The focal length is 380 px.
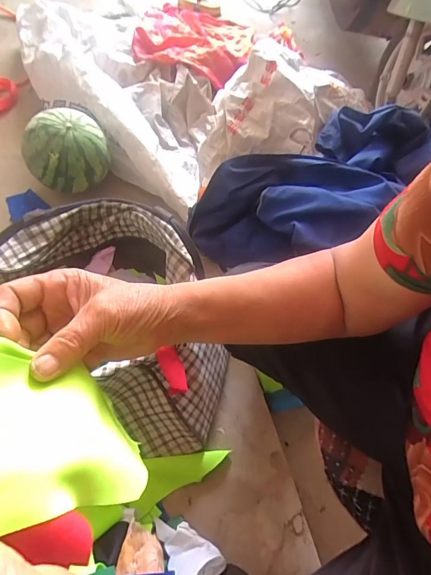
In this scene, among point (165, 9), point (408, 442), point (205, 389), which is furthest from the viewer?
point (165, 9)

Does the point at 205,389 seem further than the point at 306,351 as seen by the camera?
Yes

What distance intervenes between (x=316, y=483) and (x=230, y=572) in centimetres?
29.0

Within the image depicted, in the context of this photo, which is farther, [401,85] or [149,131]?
[401,85]

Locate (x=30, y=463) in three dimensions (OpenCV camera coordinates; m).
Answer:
(-0.097, 0.093, 0.198)

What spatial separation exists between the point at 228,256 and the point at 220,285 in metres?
0.429

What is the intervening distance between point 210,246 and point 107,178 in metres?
0.337

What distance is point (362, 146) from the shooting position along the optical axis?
0.748 meters

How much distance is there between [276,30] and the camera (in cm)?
129.8

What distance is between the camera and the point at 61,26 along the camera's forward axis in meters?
0.957

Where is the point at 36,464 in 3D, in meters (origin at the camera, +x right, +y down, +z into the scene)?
(-0.095, 0.094, 0.199)

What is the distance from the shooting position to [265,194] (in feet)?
2.262

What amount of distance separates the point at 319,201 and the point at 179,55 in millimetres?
608

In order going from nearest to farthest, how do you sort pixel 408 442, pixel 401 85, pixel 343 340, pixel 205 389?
pixel 408 442, pixel 343 340, pixel 205 389, pixel 401 85

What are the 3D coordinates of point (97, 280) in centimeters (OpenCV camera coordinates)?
(-8.4, -0.5, 26.7)

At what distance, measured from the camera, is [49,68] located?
869 mm

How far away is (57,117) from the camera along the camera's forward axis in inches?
29.34

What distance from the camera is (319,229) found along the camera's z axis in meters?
0.633

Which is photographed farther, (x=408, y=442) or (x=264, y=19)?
(x=264, y=19)

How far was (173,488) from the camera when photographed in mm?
593

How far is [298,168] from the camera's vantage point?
685mm

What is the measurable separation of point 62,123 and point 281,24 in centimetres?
100.4

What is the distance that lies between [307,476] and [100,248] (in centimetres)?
57.6
